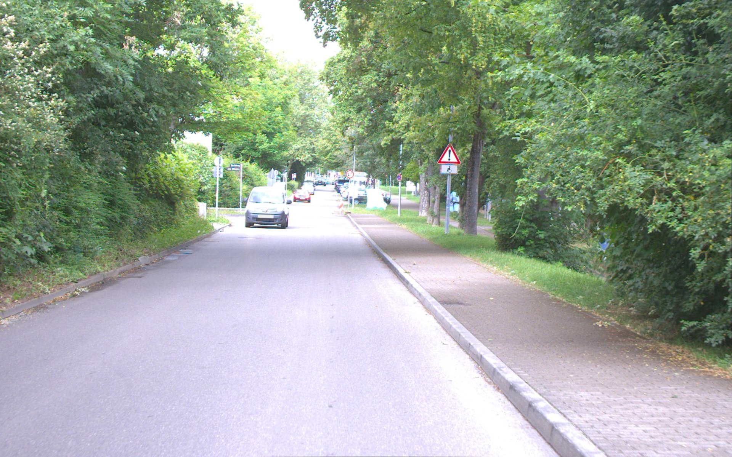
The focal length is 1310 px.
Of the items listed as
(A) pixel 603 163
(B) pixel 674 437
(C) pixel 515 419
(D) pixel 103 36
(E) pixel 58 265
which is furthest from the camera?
(E) pixel 58 265

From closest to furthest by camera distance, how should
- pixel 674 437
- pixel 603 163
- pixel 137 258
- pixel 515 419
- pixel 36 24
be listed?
pixel 674 437 < pixel 515 419 < pixel 603 163 < pixel 36 24 < pixel 137 258

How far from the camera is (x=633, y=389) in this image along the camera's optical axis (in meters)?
10.4

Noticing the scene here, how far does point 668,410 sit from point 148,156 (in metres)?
22.4

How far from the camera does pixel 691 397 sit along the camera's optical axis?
10.0 meters

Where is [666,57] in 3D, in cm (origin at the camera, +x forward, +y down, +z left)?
(1195, -151, -277)

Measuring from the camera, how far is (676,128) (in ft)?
41.4

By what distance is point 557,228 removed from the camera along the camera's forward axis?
1345 inches

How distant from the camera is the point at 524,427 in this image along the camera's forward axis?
362 inches

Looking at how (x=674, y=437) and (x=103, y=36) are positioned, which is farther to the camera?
(x=103, y=36)

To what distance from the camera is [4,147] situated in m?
16.4

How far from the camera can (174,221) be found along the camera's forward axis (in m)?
39.0

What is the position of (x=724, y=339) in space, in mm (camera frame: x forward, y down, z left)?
(11852, 1040, -3271)

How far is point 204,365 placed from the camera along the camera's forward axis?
12336mm

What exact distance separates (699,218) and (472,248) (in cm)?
2326

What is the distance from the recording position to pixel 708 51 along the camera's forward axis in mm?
13379

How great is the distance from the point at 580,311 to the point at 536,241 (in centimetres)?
1712

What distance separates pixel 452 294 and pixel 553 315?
354 cm

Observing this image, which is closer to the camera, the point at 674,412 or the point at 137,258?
the point at 674,412

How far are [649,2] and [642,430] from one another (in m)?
6.26

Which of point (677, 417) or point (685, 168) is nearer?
point (677, 417)

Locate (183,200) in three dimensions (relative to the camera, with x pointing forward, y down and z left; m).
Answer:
(41.71, -0.73, 5.76)

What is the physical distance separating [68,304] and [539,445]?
37.9 feet
